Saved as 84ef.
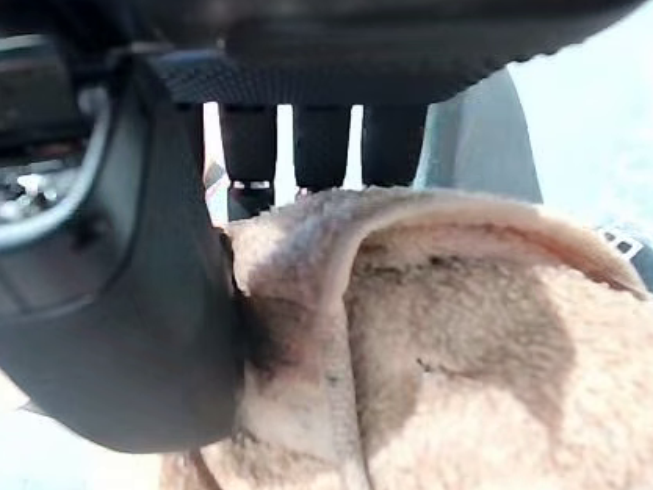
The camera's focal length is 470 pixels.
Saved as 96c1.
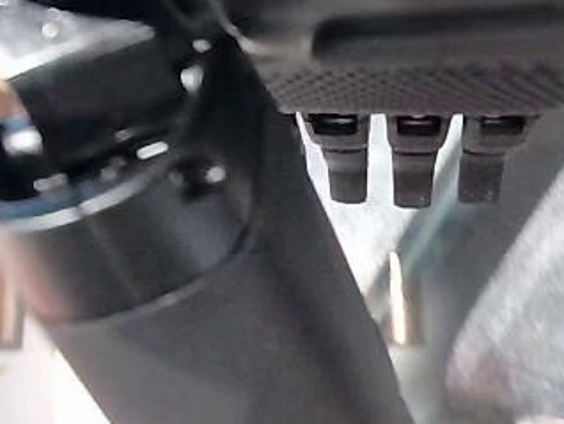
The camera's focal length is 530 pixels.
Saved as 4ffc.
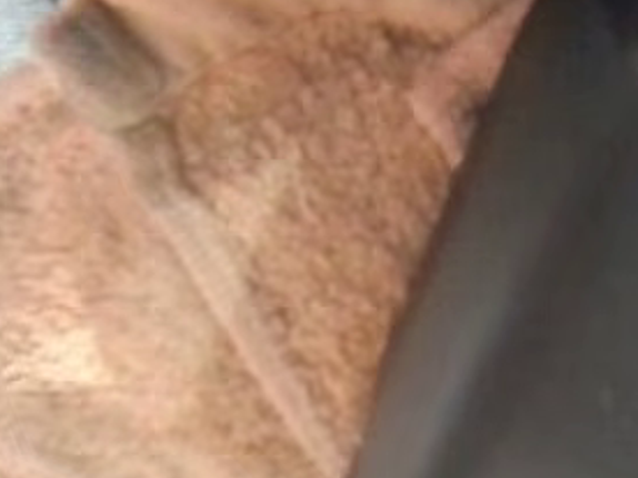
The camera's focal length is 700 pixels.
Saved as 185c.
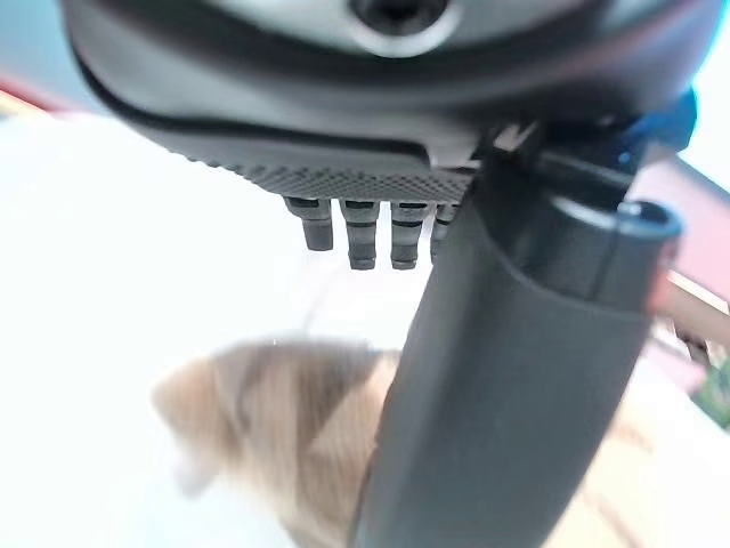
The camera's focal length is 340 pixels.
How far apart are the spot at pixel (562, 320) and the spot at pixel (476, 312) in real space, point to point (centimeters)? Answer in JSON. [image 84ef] {"value_cm": 1.3}
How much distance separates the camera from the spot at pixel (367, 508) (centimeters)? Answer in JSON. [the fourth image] {"value_cm": 9.3}
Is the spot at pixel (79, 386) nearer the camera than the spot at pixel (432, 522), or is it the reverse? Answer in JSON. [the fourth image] {"value": "spot at pixel (432, 522)"}
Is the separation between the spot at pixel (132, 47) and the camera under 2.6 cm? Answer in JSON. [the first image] {"value": false}
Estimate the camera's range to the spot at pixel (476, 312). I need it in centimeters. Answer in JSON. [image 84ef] {"value_cm": 8.3}
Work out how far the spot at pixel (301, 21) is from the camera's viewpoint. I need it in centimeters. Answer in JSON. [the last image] {"value_cm": 4.4}
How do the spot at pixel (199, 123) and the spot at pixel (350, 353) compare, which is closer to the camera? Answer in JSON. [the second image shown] {"value": "spot at pixel (199, 123)"}
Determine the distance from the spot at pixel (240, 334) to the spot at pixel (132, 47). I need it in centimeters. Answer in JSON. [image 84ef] {"value_cm": 5.2}
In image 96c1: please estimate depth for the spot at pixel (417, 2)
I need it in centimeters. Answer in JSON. {"value_cm": 5.5}
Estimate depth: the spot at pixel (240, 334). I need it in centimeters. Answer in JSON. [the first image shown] {"value_cm": 8.5}
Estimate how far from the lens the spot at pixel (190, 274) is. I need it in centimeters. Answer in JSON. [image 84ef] {"value_cm": 6.4}
